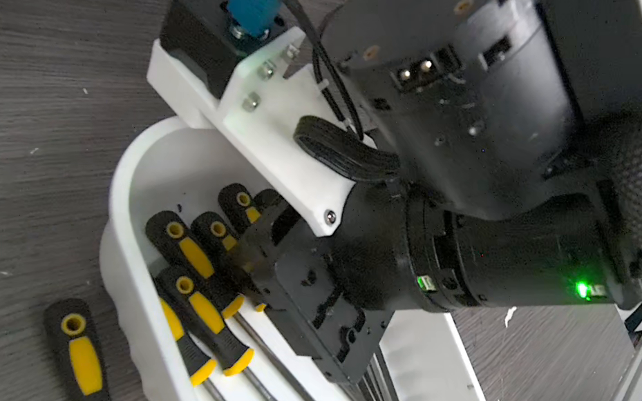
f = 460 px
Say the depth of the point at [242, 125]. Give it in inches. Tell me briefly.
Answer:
The point at [242, 125] has a depth from the camera of 6.7 in.
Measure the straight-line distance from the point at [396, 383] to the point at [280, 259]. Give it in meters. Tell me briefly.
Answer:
The point at [396, 383] and the point at [280, 259] are 0.168 m apart.
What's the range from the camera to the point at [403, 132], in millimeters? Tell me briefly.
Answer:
In this image, the depth of the point at [403, 132] is roughly 114 mm.
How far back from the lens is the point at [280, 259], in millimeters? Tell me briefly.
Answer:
Along the camera's viewing axis, the point at [280, 259] is 183 mm out.
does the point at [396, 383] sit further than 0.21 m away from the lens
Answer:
Yes
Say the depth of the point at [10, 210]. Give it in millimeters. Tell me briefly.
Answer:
The point at [10, 210] lies at roughly 235 mm from the camera.
